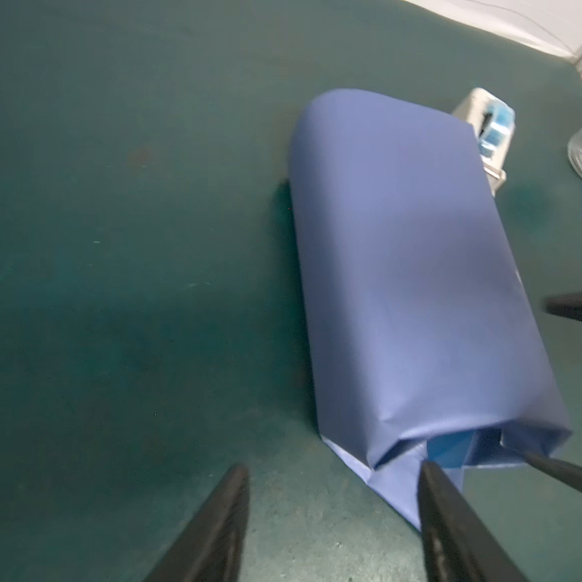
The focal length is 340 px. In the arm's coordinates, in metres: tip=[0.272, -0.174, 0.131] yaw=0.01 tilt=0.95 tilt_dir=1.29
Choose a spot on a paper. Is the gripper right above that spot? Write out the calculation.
Paper: at (404, 264)
Where the gripper would land: (251, 474)
Gap right in the picture ≈ 0.067 m
Gap up in the picture ≈ 0.104 m
Picture right, in the arm's axes = (cos(yaw), sin(yaw)) = (cos(0.01), sin(0.01)) = (1.000, 0.010)
Picture up, in the arm's axes = (-sin(yaw), cos(yaw)) = (-0.010, 1.000)
Move = gap right × picture right + gap up × picture up = 0.067 × (1.000, 0.010) + 0.104 × (-0.010, 1.000) = (0.066, 0.105) m
Target = tip + move = (0.272, -0.174) + (0.066, 0.105) = (0.338, -0.069) m
Length of the move = √(0.066² + 0.105²) = 0.124 m
Lined up (within 0.02 m)? 0.124 ≥ 0.02, so no
